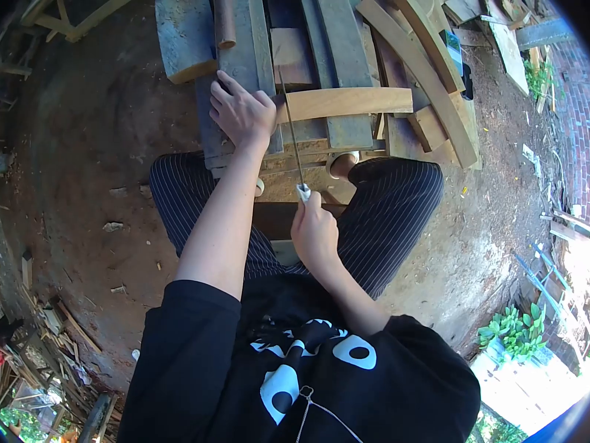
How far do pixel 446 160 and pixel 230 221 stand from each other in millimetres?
494

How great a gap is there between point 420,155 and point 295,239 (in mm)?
330

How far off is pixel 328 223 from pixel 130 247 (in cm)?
123.1

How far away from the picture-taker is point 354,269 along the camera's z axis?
45.3 cm

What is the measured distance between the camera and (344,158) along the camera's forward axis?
0.775m

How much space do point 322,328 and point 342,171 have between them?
58.2 centimetres

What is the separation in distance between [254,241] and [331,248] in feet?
0.699

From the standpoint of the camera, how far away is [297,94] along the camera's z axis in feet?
1.053

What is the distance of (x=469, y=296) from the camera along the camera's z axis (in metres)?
1.411

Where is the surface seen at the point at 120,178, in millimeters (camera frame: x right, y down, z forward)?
(-914, -238, 921)

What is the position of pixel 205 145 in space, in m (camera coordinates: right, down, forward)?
(-0.173, -0.149, 0.401)

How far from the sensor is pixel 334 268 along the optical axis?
33.1 cm

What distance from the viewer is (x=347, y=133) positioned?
1.182 ft

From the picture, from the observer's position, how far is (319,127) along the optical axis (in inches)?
14.51

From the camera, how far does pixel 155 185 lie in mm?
405

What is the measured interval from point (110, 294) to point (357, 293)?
159.9 centimetres

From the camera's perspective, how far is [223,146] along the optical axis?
1.323 feet

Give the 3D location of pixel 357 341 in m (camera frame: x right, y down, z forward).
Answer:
(0.070, 0.131, 0.216)
